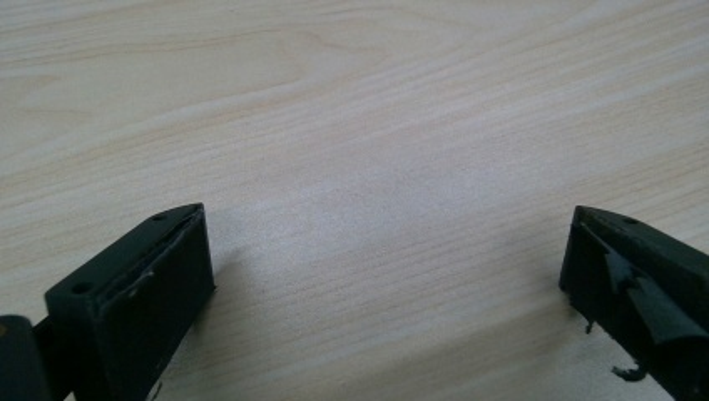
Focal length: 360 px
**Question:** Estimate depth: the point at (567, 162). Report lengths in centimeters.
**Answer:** Estimated at 11.6 centimeters.

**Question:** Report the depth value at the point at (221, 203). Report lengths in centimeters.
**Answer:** The point at (221, 203) sits about 11.0 centimeters away.

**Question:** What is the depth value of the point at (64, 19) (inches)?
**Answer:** Maybe 5.7 inches.

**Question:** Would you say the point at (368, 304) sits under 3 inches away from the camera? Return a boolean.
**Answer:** false

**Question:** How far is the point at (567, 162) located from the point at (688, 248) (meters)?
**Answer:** Roughly 0.060 meters in a straight line.

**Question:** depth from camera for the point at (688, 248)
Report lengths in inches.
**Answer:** Around 2.4 inches.

